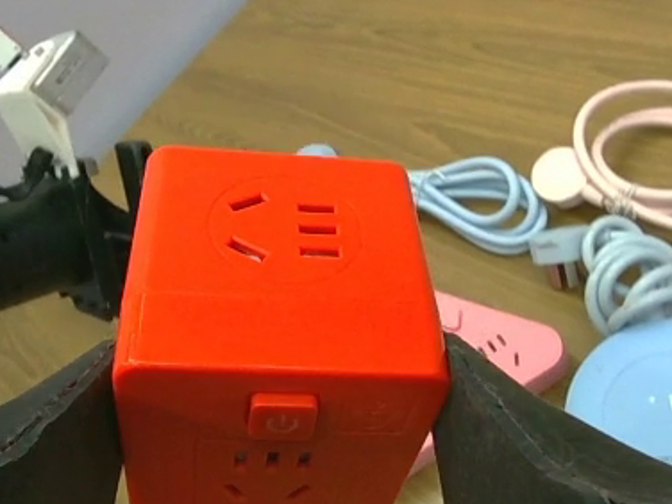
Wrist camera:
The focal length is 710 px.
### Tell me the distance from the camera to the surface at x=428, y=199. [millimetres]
The camera is 505mm from the surface at x=428, y=199.

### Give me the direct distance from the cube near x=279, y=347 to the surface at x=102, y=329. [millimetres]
538mm

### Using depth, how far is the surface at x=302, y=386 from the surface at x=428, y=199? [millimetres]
It comes to 395mm.

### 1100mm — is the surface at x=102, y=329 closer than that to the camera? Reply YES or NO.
YES

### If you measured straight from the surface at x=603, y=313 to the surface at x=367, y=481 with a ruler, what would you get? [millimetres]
Around 271mm.

